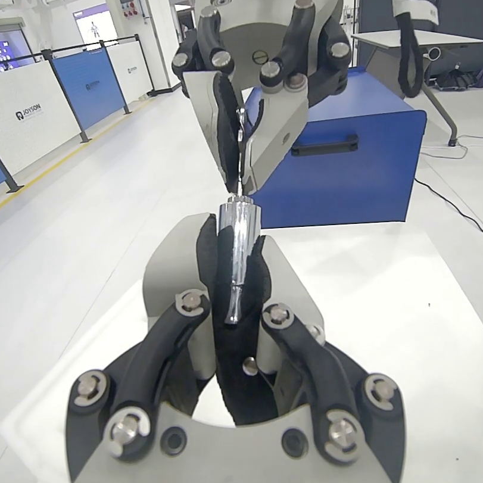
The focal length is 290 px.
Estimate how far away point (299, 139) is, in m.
0.623
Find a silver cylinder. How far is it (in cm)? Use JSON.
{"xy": [237, 213], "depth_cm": 12.0}
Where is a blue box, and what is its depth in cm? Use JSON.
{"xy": [351, 165], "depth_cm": 63.6}
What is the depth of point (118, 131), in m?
4.236
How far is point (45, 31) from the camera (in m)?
5.045
